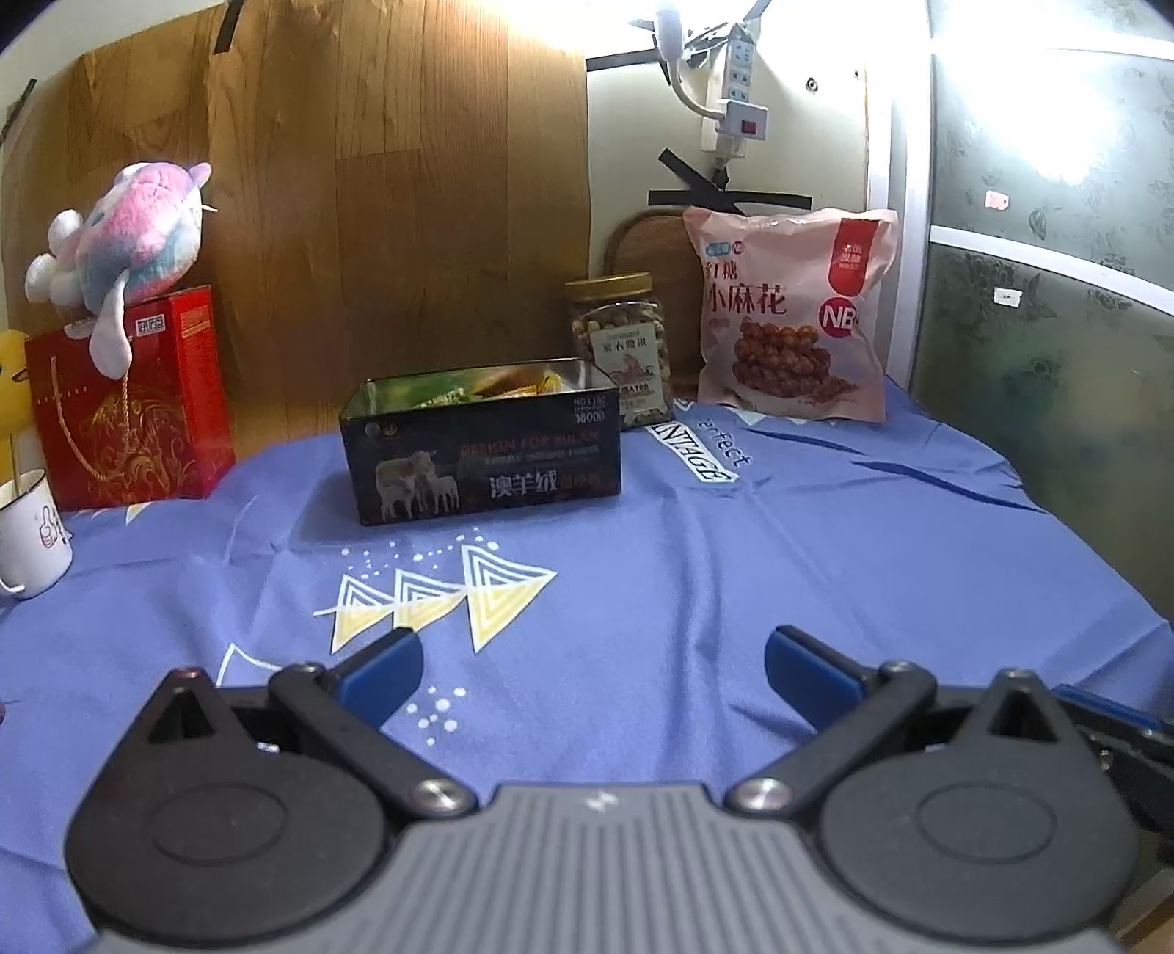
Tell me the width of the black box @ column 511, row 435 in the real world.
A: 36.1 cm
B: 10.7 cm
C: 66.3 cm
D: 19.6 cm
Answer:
D: 19.6 cm
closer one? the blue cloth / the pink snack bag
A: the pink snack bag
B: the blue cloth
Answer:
B: the blue cloth
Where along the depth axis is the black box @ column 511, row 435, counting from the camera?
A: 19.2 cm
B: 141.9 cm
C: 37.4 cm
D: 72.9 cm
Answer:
C: 37.4 cm
